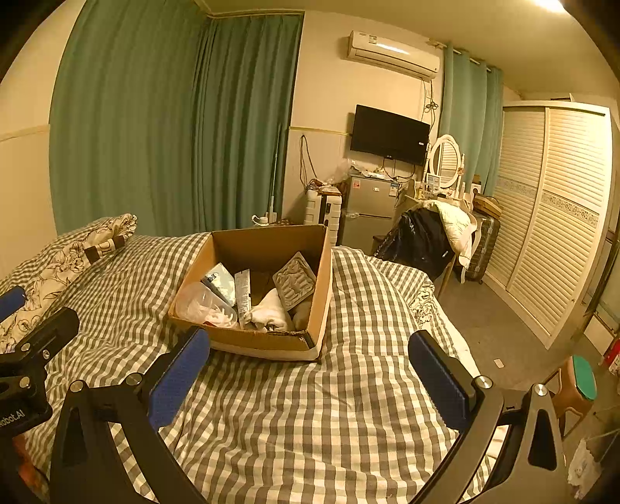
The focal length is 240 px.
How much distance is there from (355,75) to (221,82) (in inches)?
47.56

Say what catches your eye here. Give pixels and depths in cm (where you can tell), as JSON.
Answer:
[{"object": "stool", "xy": [577, 384]}, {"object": "louvred wardrobe", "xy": [554, 217]}, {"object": "open cardboard box", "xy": [267, 242], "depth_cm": 40.2}, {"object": "clear plastic jar", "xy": [202, 304]}, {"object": "floral pillow", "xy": [78, 248]}, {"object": "small blue-white packet", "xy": [221, 283], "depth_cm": 37.9}]

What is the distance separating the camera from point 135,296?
371 mm

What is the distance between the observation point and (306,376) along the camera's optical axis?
0.273 metres

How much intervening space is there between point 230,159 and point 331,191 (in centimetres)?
98.9

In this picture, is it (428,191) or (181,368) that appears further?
(428,191)

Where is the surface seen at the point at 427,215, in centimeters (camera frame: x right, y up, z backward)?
(58.9, 22.1, -108.4)

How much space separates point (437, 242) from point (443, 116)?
1.559 meters

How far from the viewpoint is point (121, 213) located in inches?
40.83

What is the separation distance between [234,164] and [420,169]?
1709mm

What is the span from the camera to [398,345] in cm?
31.4

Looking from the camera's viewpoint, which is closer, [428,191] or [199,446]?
[199,446]

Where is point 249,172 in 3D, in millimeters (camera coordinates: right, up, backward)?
(-547, 790, -2022)

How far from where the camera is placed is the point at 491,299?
1.735 m

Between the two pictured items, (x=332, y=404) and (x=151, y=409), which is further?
(x=332, y=404)

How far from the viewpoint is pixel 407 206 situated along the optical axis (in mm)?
1889

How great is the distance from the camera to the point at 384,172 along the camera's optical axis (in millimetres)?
1958

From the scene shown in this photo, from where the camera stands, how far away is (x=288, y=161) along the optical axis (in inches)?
77.72
